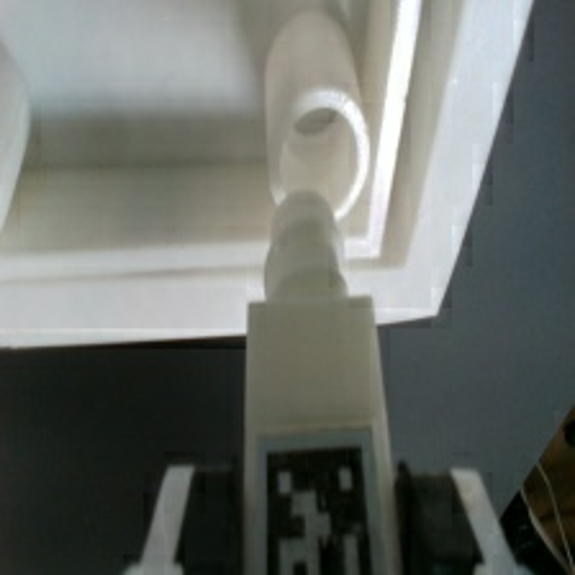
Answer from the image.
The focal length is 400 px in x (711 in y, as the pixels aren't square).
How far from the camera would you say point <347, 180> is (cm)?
It's about 13.6cm away.
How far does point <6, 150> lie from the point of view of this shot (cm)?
I'd estimate 12.4cm.
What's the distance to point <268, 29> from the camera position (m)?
I'd estimate 0.137m.
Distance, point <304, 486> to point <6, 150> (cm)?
About 11.2cm, straight-line.
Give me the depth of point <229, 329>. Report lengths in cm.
Maybe 15.6cm.
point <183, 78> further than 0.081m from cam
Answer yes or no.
Yes.
